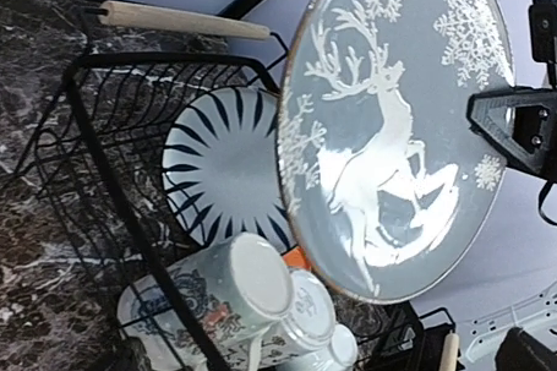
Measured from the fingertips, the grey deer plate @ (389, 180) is 5.7 inches away.
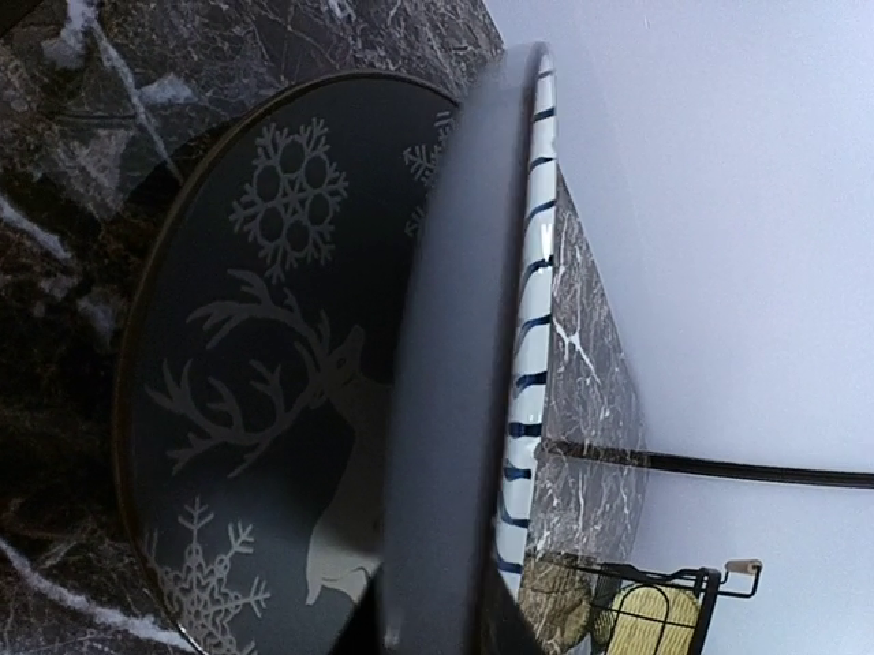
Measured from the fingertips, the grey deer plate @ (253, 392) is 2.4 inches away.
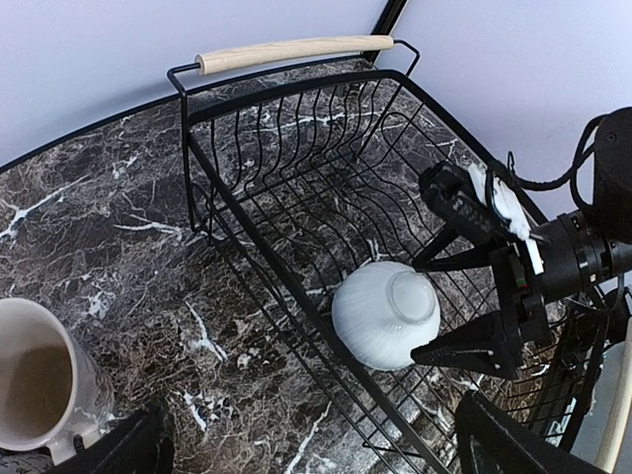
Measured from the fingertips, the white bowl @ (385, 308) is 8.5 inches away.
